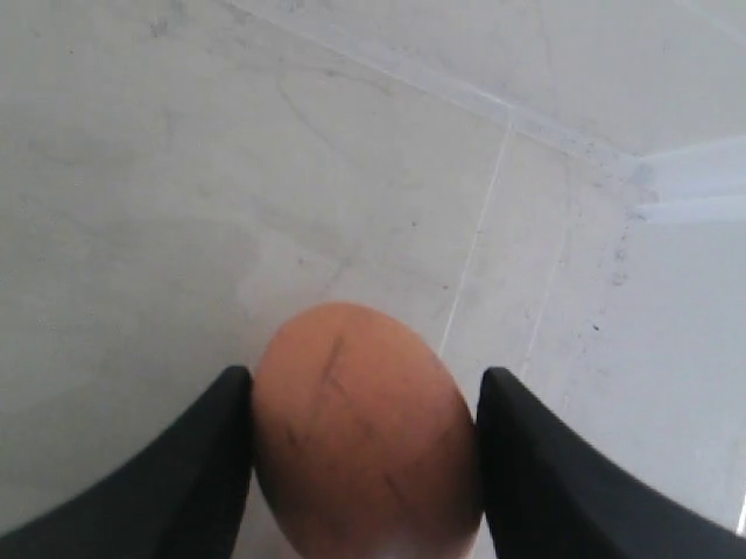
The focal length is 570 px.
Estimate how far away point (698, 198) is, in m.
0.18
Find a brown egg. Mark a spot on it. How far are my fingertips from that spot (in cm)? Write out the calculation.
Where the fingertips would meet: at (368, 409), depth ≈ 12.0 cm
Brown egg: at (366, 437), depth ≈ 9.9 cm
Ahead = object depth − fingertip depth = 9.9 − 12.0 = -2.1 cm
Right of the fingertips ≈ 0.0 cm
Down from the fingertips ≈ -0.1 cm
Distance = √(ahead² + right² + down²) = √((-2.1)² + 0.0² + (-0.1)²) = 2.1 cm
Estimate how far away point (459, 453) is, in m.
0.10
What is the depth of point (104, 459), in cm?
12.6
